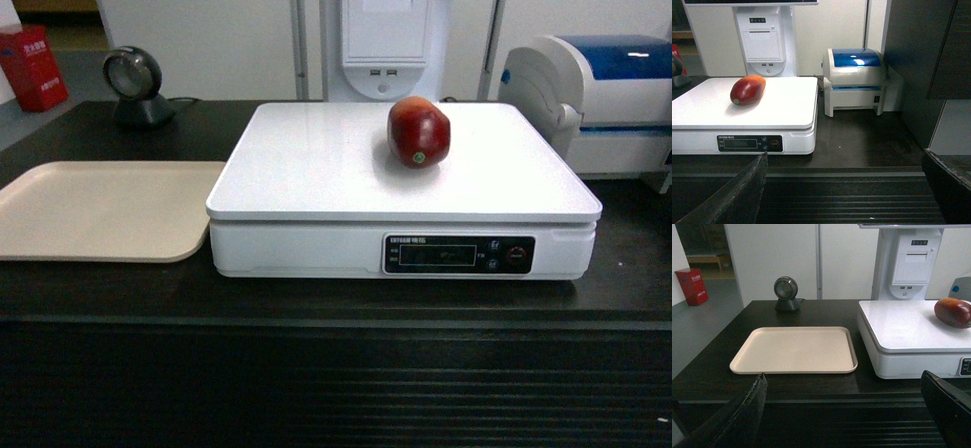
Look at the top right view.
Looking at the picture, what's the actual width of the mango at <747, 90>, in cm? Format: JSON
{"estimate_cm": 6.9}
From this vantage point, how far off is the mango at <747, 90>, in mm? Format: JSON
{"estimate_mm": 397}
